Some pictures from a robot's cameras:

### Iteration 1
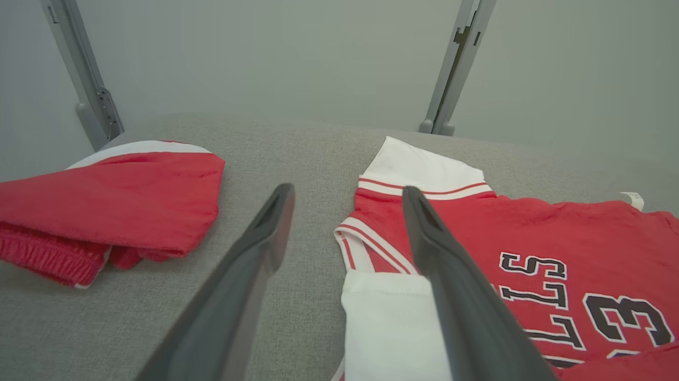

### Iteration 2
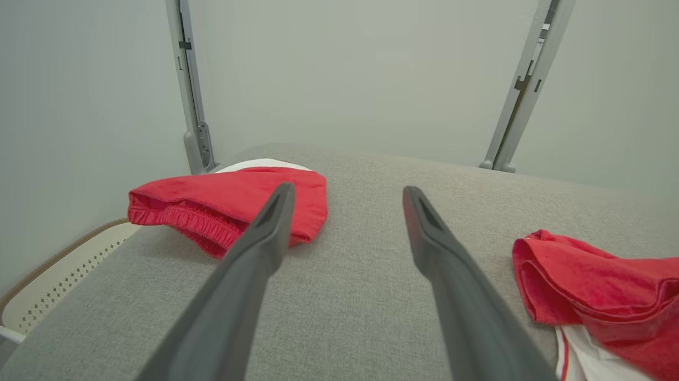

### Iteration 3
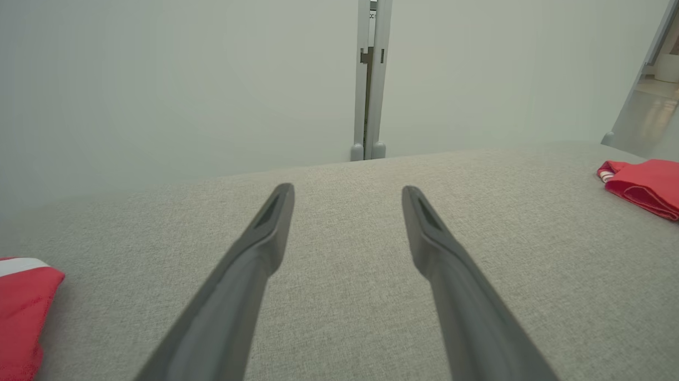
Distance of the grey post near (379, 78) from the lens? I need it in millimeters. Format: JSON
{"estimate_mm": 731}
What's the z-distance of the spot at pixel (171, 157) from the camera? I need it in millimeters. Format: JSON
{"estimate_mm": 692}
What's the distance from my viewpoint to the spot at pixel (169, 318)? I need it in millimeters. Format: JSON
{"estimate_mm": 196}
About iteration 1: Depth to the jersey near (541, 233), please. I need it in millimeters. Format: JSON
{"estimate_mm": 293}
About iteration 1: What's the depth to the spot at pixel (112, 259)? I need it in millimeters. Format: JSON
{"estimate_mm": 215}
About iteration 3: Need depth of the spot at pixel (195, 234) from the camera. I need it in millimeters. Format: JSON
{"estimate_mm": 270}
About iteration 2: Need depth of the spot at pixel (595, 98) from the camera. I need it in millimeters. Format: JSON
{"estimate_mm": 713}
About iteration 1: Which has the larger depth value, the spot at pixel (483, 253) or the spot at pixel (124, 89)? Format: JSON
{"estimate": "spot at pixel (124, 89)"}
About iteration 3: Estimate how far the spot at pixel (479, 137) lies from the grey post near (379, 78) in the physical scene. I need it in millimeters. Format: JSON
{"estimate_mm": 429}
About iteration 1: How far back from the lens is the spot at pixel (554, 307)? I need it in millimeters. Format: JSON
{"estimate_mm": 230}
